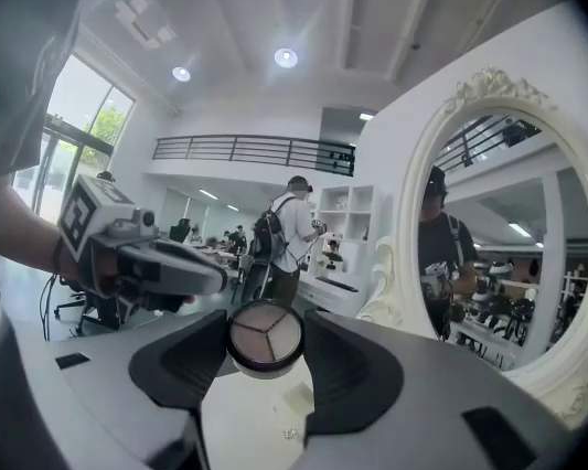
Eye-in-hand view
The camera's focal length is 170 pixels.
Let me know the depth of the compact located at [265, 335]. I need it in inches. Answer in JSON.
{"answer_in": 3.5}
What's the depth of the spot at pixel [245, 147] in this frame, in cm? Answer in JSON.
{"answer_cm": 376.7}
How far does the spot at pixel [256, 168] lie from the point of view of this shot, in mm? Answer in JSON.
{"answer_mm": 3705}
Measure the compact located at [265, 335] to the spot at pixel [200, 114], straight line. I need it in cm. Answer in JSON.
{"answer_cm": 576.1}
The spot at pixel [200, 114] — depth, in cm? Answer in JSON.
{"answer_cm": 371.2}
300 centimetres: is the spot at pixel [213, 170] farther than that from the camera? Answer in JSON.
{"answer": true}
